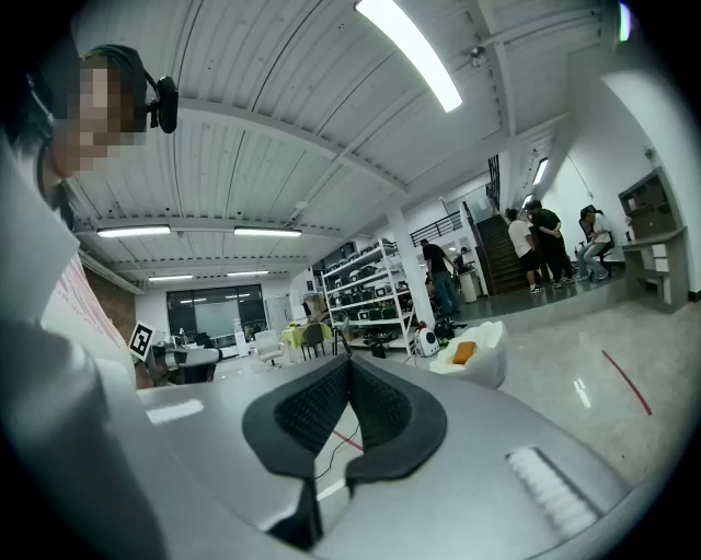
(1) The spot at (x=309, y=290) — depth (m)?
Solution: About 5.575 m
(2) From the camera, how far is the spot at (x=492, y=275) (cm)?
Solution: About 365.3 cm
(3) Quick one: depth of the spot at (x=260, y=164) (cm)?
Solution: About 164.3 cm
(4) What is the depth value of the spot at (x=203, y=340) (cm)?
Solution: About 383.2 cm
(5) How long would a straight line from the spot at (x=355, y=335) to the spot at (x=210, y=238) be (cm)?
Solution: About 376.3 cm
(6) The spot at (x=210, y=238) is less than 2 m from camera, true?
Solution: No
